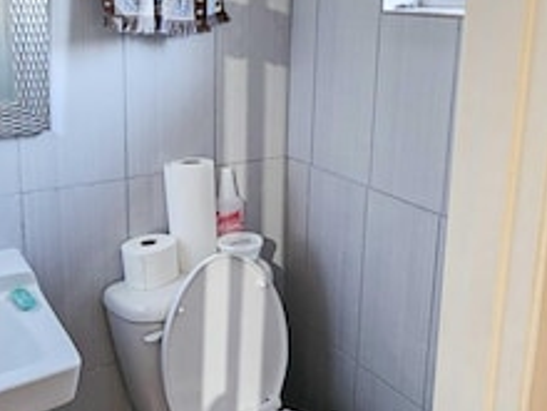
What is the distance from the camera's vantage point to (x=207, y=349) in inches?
68.0

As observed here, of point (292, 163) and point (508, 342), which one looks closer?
point (508, 342)

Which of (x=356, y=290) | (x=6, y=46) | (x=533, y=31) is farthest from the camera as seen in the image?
(x=356, y=290)

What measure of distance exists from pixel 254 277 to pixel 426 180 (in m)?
0.55

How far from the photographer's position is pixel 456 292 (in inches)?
24.6

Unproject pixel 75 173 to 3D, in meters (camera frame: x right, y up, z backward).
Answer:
(-0.50, 0.09, -1.66)

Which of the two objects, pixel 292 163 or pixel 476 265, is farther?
pixel 292 163

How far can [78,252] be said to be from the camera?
5.60ft

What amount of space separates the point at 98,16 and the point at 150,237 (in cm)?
60

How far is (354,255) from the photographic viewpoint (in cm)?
179

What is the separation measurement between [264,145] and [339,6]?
1.59ft

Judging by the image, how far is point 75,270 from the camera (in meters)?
1.72

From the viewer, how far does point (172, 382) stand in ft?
5.54

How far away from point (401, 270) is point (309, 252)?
0.39m

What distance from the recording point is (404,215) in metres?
1.60

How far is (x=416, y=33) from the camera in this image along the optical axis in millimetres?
1474

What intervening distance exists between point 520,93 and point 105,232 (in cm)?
139

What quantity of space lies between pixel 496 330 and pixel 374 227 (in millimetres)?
1107

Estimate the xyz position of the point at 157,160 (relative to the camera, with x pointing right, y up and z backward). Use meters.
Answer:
(-0.31, 0.13, -1.76)

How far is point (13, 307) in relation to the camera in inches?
57.6

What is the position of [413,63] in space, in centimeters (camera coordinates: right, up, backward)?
(35, 35, -149)

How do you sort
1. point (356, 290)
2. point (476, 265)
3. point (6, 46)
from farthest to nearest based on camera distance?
point (356, 290), point (6, 46), point (476, 265)

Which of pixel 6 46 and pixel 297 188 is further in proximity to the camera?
pixel 297 188
